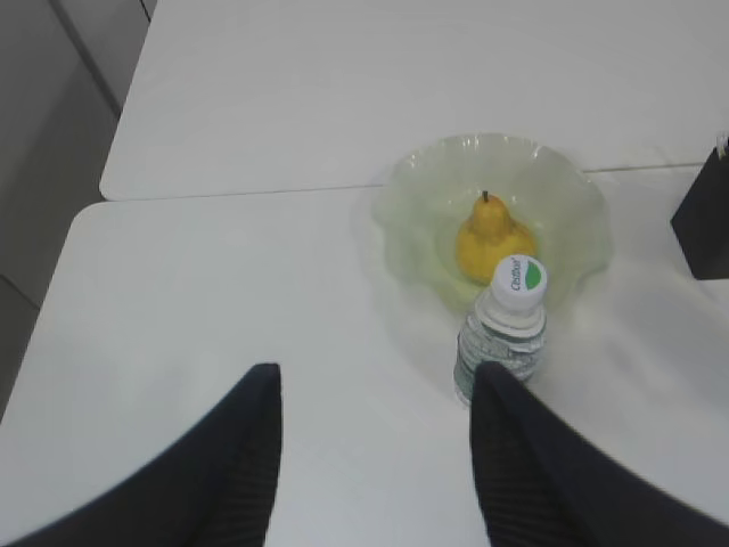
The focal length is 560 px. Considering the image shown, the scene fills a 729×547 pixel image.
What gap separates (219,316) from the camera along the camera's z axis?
544mm

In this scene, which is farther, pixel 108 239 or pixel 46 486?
pixel 108 239

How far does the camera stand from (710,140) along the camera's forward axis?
0.634 m

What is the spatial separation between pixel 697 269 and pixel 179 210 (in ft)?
1.744

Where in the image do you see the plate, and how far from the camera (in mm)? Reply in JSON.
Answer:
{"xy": [570, 205], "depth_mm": 549}

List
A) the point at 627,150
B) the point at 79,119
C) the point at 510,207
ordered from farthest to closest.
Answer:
the point at 79,119, the point at 627,150, the point at 510,207

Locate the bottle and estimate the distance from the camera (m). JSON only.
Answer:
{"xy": [504, 331], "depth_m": 0.367}

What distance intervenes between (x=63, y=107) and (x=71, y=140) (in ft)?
0.236

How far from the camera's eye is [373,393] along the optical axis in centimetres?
48.8

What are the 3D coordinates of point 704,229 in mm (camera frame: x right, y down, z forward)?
(308, -23, 514)

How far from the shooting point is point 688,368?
483 millimetres

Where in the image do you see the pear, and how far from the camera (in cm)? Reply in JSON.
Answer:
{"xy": [492, 239], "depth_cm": 49.6}

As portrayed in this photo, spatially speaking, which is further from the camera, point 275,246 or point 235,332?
point 275,246

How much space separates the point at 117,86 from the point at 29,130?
0.772 feet

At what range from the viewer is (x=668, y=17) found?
766mm

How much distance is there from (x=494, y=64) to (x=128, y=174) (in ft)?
1.579

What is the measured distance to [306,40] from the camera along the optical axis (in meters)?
0.797

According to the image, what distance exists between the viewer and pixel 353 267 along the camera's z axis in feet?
1.860

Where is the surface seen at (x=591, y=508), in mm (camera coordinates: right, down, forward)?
(27, 31, 68)

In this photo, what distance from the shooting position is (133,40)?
114.8 cm
